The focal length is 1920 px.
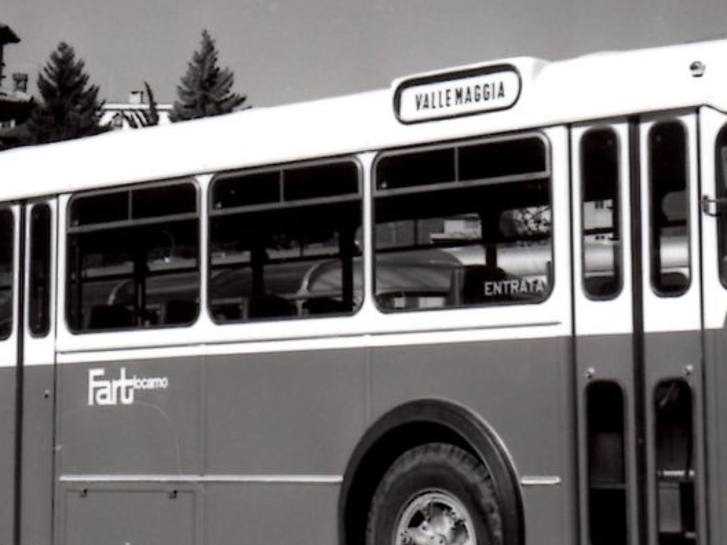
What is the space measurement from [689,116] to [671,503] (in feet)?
6.14

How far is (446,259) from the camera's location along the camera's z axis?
409 inches

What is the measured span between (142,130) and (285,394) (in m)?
2.24

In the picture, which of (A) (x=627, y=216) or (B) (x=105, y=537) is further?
(B) (x=105, y=537)

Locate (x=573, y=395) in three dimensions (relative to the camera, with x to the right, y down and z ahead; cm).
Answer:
(106, 62, 964)

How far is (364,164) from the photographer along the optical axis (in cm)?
1076

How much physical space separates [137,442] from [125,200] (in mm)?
1552

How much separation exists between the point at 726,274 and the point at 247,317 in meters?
3.39

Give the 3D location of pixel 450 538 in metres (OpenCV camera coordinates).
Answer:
(0.46, 1.41, 10.13)

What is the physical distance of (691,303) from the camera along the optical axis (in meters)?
9.19

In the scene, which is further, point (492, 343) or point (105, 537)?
point (105, 537)

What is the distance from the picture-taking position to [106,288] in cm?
1239

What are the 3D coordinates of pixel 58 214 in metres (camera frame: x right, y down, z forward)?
(-2.03, -0.39, 12.71)

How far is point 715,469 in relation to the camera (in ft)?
29.5

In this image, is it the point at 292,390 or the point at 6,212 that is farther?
the point at 6,212

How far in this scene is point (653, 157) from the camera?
948 cm

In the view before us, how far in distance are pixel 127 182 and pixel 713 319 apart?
455 centimetres

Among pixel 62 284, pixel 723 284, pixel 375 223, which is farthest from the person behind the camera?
pixel 62 284

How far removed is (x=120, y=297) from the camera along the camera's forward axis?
12261mm

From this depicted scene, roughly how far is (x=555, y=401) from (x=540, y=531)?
66cm

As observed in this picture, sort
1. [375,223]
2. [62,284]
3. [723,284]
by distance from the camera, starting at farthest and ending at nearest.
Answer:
1. [62,284]
2. [375,223]
3. [723,284]

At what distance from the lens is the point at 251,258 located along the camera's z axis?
11473mm

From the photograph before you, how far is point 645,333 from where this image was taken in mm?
9374
